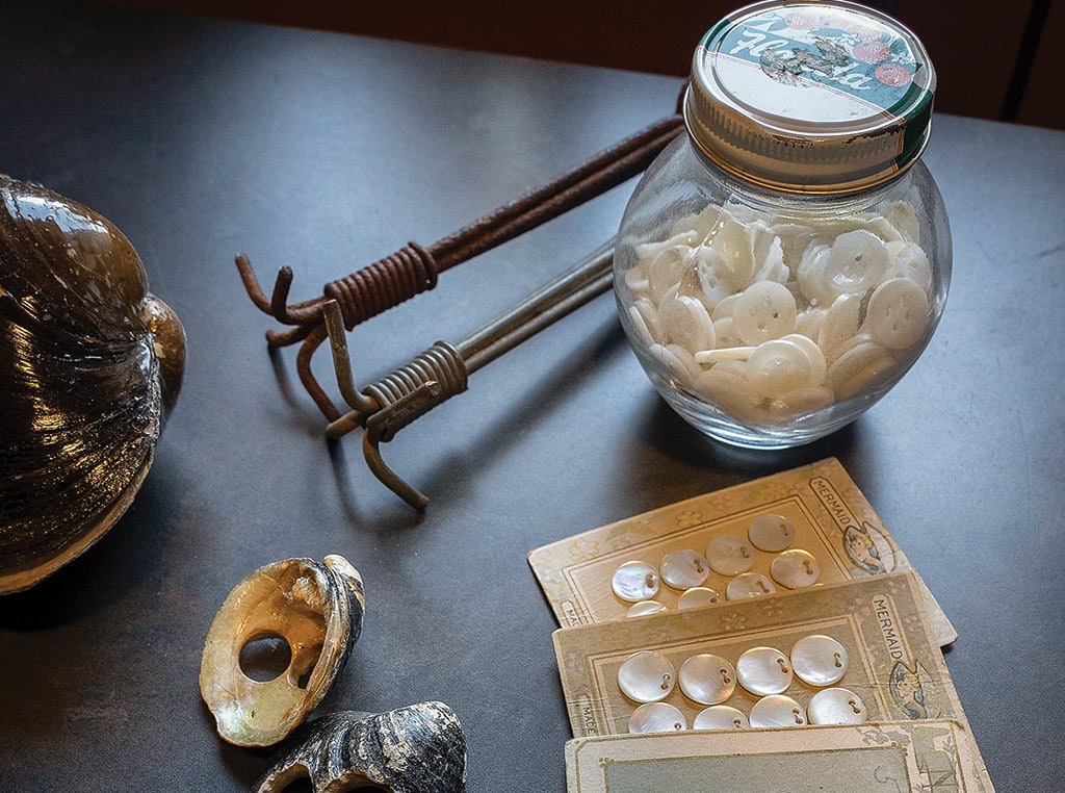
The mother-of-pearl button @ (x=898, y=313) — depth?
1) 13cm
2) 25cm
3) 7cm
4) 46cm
4
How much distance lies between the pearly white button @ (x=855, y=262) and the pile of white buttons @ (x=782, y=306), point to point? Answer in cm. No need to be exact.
2cm
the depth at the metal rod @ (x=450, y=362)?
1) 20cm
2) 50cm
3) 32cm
2
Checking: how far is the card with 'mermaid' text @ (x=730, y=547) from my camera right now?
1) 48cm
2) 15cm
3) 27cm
1
